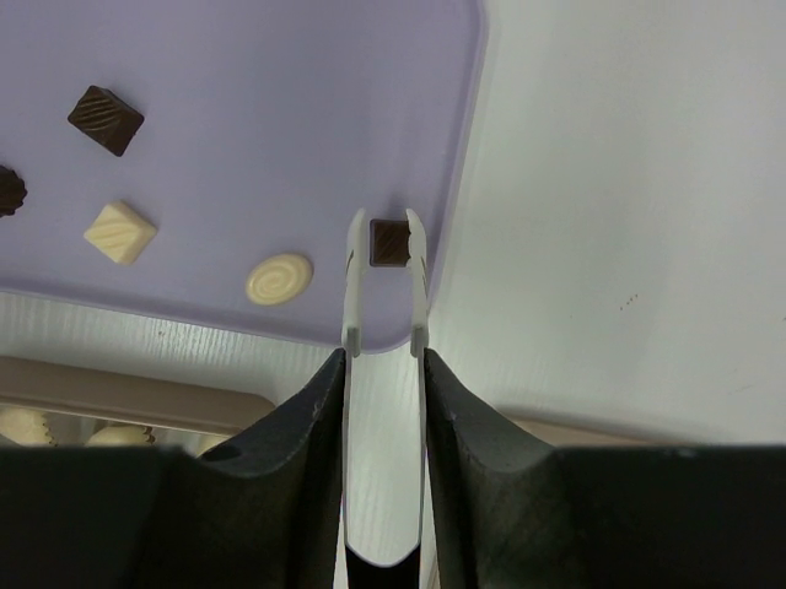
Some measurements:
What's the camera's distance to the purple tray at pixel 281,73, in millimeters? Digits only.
266
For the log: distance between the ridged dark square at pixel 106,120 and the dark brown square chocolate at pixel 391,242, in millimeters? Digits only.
163
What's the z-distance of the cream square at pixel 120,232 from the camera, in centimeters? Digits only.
25.5
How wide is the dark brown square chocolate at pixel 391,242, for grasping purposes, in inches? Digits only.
0.8
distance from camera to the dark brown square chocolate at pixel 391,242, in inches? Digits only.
10.6
